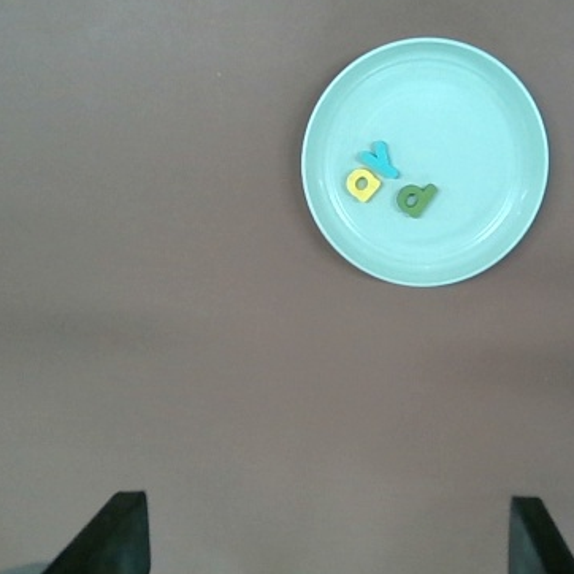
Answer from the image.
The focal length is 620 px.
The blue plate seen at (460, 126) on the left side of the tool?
No
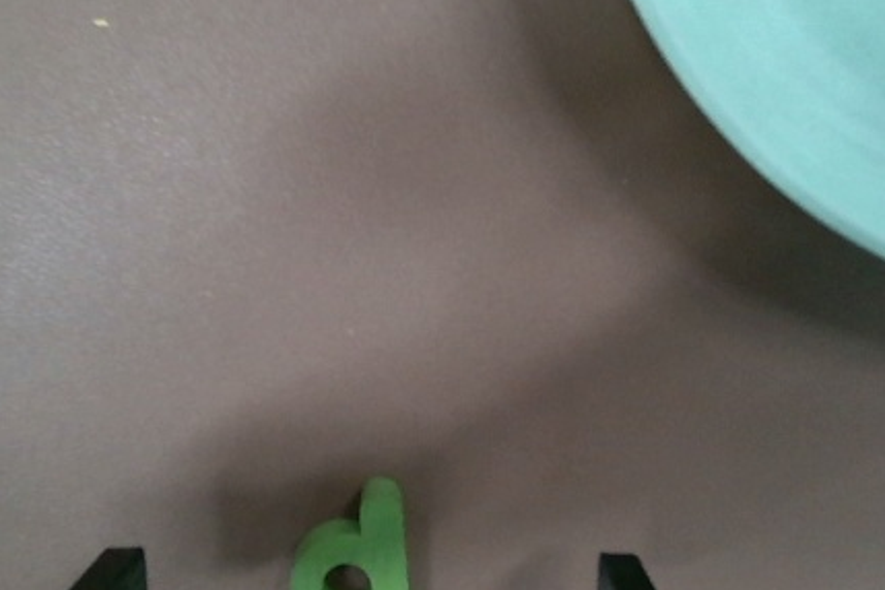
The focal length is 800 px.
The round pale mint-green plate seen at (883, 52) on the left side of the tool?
No
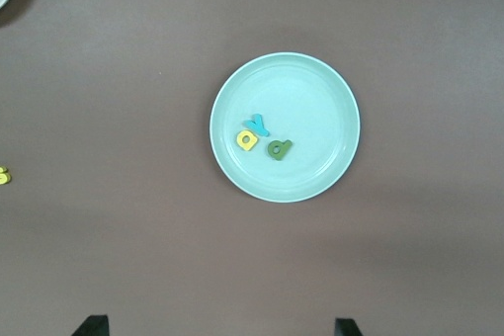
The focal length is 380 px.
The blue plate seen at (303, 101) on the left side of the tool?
No
